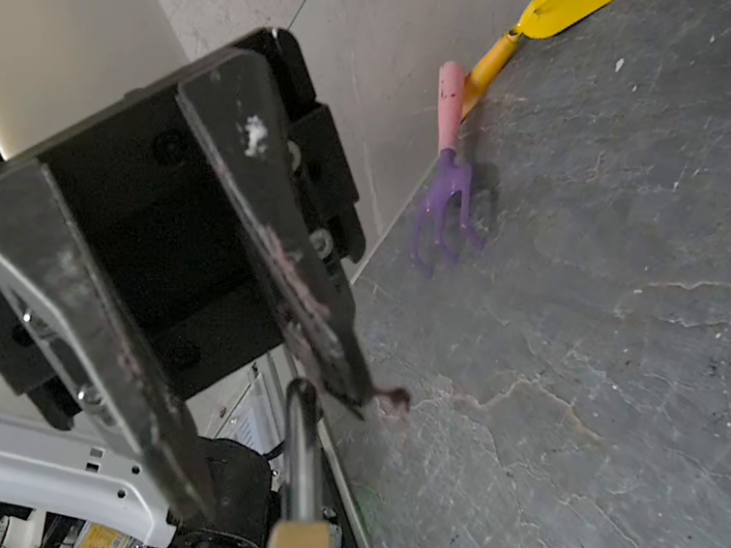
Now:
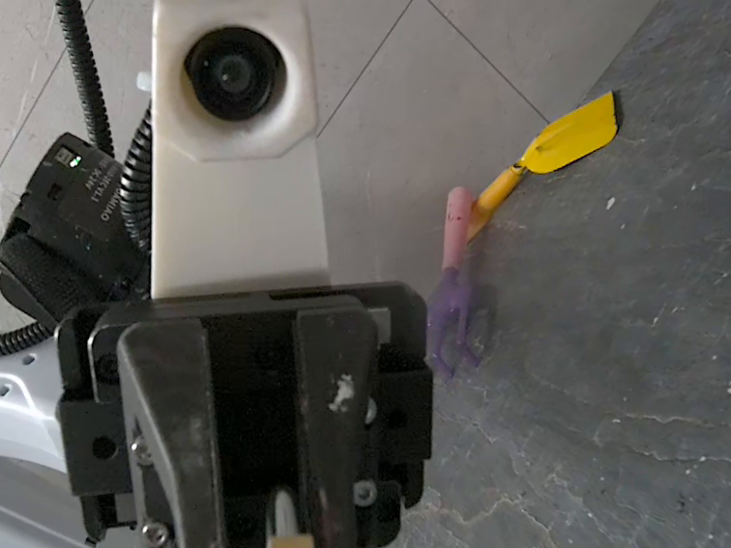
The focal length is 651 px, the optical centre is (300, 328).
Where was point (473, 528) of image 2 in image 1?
[490, 410]
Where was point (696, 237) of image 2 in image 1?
[717, 93]
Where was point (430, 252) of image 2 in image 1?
[424, 136]
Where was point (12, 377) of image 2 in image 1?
moved
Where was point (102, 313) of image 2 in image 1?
moved
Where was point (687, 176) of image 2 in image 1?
[703, 28]
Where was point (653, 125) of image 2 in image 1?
out of view
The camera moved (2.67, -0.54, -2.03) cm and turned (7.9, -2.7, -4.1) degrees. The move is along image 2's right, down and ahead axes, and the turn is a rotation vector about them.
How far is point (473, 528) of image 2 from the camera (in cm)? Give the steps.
In image 1: (490, 410)
Lens distortion: small, but non-square pixels can throw off triangulation
Estimated depth ≈ 46.3 cm
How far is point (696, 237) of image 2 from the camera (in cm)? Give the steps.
In image 1: (717, 93)
Lens distortion: small, but non-square pixels can throw off triangulation
Estimated depth ≈ 42.8 cm
